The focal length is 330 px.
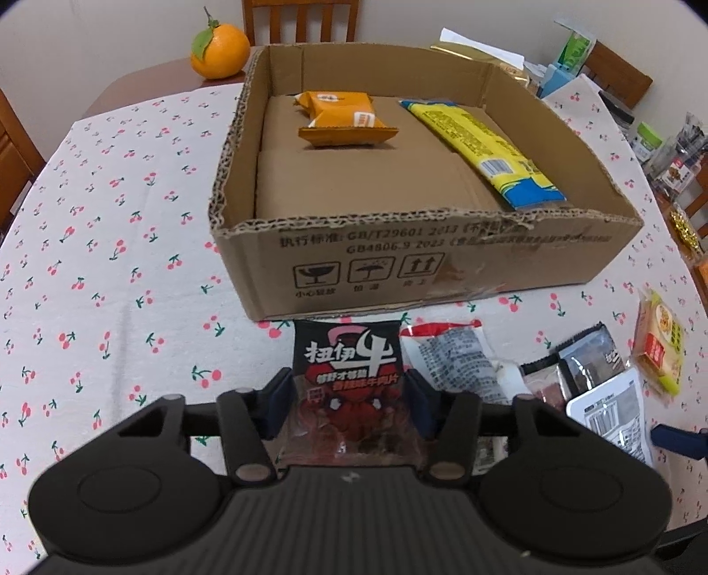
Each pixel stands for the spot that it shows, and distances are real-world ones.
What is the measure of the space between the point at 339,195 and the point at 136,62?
125.0cm

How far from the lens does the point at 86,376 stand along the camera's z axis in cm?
15.1

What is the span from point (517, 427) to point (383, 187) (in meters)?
0.18

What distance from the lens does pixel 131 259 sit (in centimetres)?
19.3

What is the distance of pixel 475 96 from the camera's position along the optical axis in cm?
31.0

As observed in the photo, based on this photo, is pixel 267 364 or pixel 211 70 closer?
pixel 267 364

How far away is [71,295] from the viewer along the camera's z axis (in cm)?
17.5

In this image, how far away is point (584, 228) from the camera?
0.14m

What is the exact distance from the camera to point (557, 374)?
0.17 m

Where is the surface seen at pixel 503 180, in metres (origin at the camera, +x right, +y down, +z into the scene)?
(0.113, -0.086, 0.213)

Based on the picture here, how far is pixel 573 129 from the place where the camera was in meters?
0.36

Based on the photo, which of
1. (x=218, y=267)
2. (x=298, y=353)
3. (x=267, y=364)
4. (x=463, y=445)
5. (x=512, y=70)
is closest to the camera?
(x=463, y=445)

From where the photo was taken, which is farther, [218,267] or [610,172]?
[610,172]

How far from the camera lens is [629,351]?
7.45 inches

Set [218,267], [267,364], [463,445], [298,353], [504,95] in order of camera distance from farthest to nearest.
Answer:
[504,95] → [218,267] → [267,364] → [298,353] → [463,445]

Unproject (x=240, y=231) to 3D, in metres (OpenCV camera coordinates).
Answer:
(-0.039, -0.024, 0.112)

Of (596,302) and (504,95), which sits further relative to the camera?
(504,95)

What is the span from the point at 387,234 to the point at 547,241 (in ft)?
0.30

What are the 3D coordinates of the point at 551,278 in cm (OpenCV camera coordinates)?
(13.6, -1.3, 19.2)

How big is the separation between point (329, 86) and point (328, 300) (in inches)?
9.76

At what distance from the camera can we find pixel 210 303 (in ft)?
0.60

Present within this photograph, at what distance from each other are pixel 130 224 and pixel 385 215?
0.20 m

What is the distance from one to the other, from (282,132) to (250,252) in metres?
0.17
